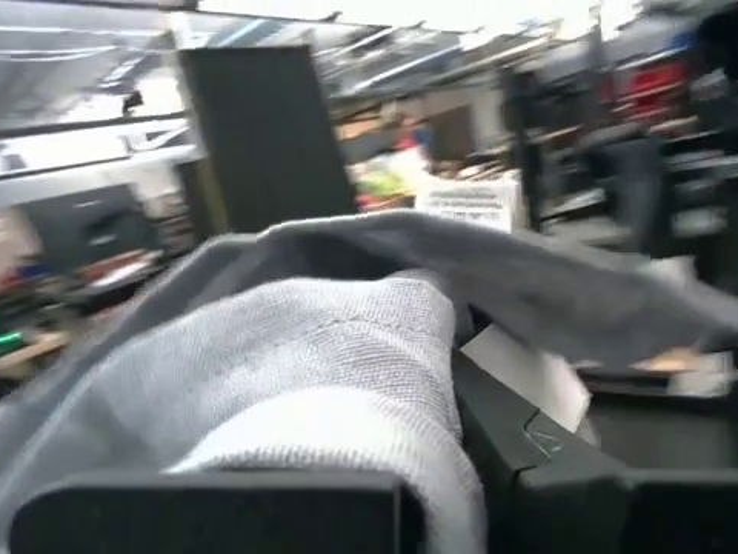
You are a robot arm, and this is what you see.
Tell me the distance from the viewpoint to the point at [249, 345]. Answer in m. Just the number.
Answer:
0.087
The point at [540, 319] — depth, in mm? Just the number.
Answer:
123
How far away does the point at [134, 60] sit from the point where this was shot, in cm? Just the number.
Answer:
498.1
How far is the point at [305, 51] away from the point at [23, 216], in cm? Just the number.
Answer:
196.1
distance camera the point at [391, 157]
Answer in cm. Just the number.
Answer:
333.9
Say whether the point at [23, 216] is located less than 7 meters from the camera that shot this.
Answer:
yes
